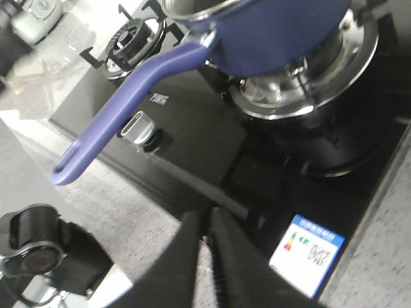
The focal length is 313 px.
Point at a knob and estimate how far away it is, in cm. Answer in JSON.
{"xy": [138, 128], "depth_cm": 45.3}
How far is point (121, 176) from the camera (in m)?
0.47
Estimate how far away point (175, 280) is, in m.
0.07
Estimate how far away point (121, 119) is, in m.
0.26
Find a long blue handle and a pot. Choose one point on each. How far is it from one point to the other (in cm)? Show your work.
Long blue handle: at (129, 103), depth ≈ 26.1 cm
Pot: at (276, 33), depth ≈ 26.7 cm
Difference across the image ≈ 13.7 cm
Depth difference = 26.7 - 26.1 = 0.6 cm
Straight-line distance = sqrt(difference across the image^2 + depth difference^2) = sqrt(13.7^2 + 0.6^2) = 13.7 cm
